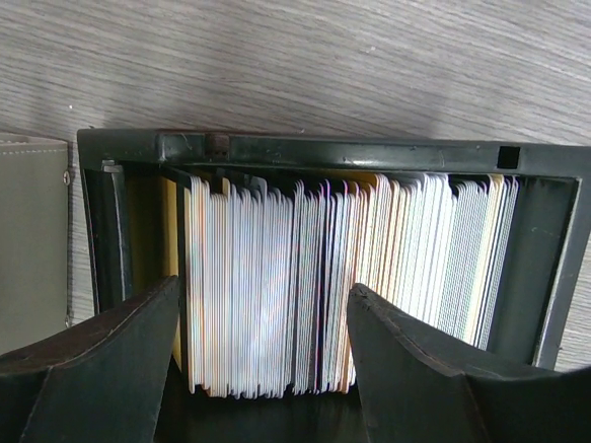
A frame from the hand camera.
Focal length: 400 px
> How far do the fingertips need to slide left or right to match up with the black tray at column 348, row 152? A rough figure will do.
3 cm to the right
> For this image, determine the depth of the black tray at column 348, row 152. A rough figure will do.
12 cm
